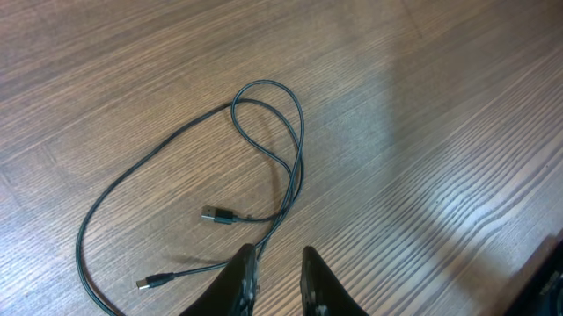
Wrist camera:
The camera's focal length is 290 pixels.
Please estimate how far the surface at <474, 219> lies from the surface at <102, 64>. In cm, please. approximately 46.5 cm
Check whether the distance from the camera to the surface at <102, 64> is below 12 cm. Reply YES or NO. NO
Where along the depth axis is the surface at <245, 91>, counting from the camera? In cm, please. approximately 30.3 cm
